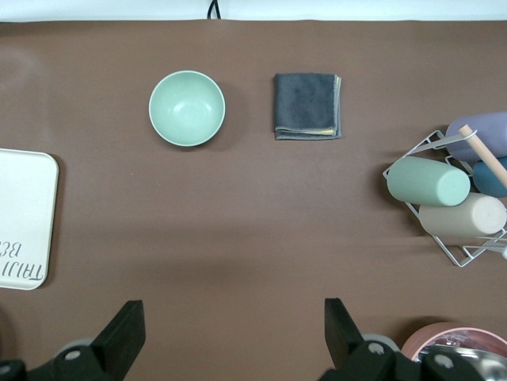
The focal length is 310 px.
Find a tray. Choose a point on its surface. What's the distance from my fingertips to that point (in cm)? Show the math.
Where the fingertips would meet: at (235, 303), depth: about 16.4 cm
Tray: at (28, 174), depth: about 59.2 cm
Ahead = object depth - fingertip depth = 59.2 - 16.4 = 42.8 cm
Right of the fingertips: about -43.1 cm
Down from the fingertips: about -9.4 cm
Total distance = sqrt(ahead^2 + right^2 + down^2) = sqrt(42.8^2 + (-43.1)^2 + (-9.4)^2) = 61.5 cm
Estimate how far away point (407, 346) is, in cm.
52.3
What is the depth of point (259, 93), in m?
0.589
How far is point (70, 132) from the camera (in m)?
0.597
